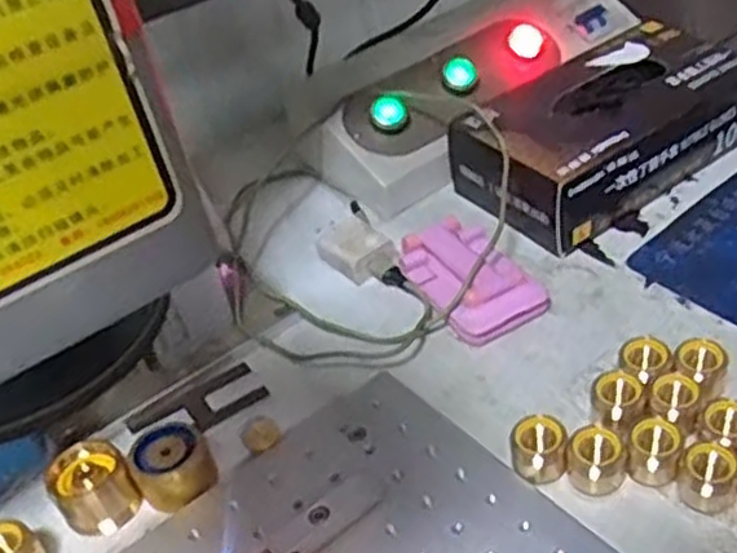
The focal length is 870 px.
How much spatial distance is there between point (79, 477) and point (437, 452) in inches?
7.60

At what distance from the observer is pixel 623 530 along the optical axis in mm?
430

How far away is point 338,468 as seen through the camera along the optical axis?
0.486m

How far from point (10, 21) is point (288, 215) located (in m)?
0.531

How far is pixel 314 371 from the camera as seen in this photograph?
1.809ft

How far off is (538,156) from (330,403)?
21.9 cm

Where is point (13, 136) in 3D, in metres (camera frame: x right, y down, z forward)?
(-0.061, -0.024, 0.166)

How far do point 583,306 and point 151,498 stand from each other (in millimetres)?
291

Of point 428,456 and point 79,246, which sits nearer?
point 79,246

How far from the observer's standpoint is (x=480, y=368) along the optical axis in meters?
0.535

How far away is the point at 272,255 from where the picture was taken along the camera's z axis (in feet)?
2.140

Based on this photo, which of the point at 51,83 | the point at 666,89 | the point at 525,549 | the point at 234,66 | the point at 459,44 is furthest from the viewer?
the point at 234,66

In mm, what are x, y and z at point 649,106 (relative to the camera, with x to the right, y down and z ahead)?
(206, -125, 621)

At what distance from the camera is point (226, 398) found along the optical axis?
550 mm

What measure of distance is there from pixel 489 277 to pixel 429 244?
0.214 feet

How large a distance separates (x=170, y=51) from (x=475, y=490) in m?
0.550

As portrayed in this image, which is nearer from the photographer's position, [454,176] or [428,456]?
[428,456]

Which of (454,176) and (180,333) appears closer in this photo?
(180,333)

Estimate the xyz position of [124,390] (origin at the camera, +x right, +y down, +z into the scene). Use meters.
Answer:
(-0.146, 0.071, 0.553)

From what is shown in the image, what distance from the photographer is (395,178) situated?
66.1cm

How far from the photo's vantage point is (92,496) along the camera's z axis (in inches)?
19.17

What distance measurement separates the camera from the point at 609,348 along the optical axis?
21.11 inches

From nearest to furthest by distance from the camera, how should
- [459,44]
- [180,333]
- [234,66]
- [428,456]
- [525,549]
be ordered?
1. [525,549]
2. [428,456]
3. [180,333]
4. [459,44]
5. [234,66]
